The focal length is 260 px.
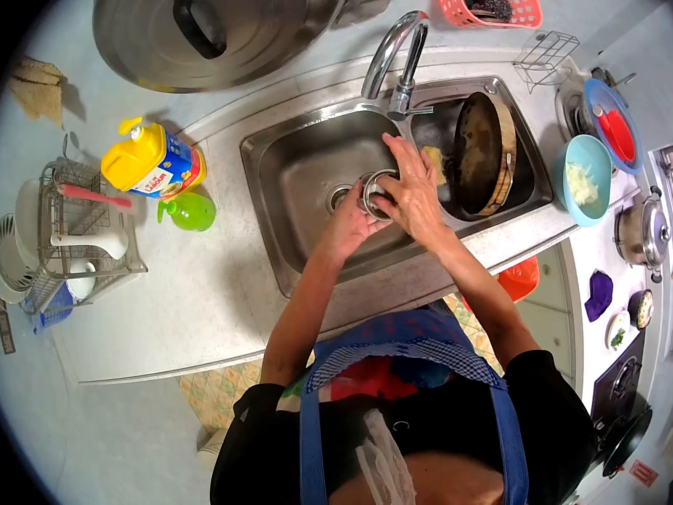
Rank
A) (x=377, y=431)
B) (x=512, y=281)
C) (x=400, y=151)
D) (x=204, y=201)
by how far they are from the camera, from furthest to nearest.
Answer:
(x=512, y=281), (x=204, y=201), (x=400, y=151), (x=377, y=431)

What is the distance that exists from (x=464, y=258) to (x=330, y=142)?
1.763ft

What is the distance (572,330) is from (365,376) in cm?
85.0

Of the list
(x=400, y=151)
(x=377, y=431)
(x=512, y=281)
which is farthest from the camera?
(x=512, y=281)

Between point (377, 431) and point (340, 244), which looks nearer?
point (377, 431)

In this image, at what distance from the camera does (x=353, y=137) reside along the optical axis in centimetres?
70.0

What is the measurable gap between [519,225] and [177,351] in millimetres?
940

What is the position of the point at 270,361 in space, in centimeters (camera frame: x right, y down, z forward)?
(-10.4, 16.4, 36.1)

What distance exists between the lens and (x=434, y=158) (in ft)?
2.244

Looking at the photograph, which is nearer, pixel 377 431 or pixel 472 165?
pixel 377 431

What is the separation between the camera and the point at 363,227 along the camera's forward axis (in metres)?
0.426

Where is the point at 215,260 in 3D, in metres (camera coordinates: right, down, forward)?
(-0.285, 0.019, 0.560)

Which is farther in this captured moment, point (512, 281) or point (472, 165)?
point (512, 281)

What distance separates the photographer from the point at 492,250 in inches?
20.10

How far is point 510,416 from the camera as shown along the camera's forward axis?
159 millimetres

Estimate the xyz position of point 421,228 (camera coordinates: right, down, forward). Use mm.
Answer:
(116, -33, 340)

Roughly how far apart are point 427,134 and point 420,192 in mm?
503

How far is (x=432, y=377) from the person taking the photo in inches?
9.38

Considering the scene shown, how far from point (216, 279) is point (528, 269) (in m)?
0.860

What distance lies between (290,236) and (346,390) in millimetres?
559

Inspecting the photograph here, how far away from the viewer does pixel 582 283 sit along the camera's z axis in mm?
520

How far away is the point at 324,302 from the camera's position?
0.393 meters

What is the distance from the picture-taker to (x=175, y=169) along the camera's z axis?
0.459 m
